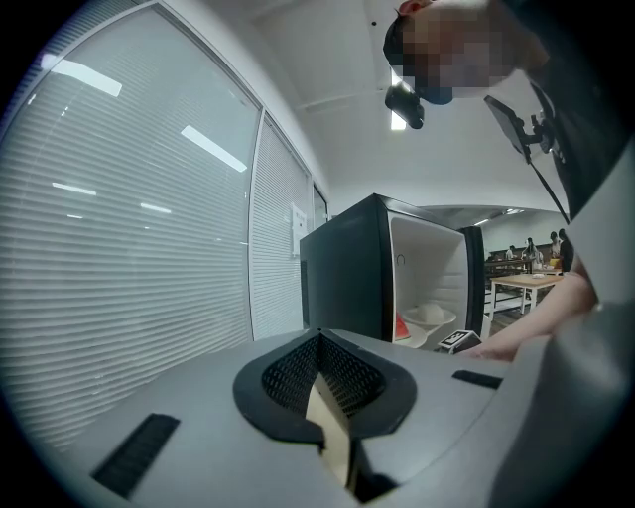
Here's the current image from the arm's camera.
Operator: Compare the depth of the spot at (x=382, y=246) and the spot at (x=181, y=260); which is closer to the camera?
Robot: the spot at (x=382, y=246)
Operator: What depth would a depth sensor at the camera report for the spot at (x=274, y=230)?
Robot: roughly 1054 mm
Operator: What depth would a depth sensor at the camera report for the fridge?
Robot: roughly 242 mm
